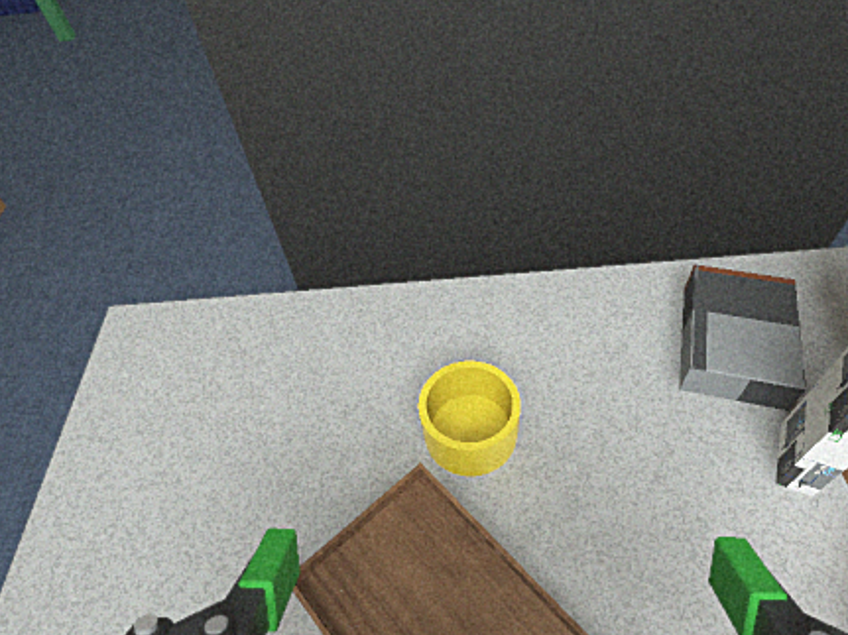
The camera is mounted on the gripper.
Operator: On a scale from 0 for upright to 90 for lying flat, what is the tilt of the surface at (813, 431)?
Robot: 0°
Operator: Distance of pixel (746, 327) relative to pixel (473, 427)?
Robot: 0.141 meters
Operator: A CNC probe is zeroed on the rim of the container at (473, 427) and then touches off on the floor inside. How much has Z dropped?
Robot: 0.025 meters
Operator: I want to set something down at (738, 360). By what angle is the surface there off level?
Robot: 0°
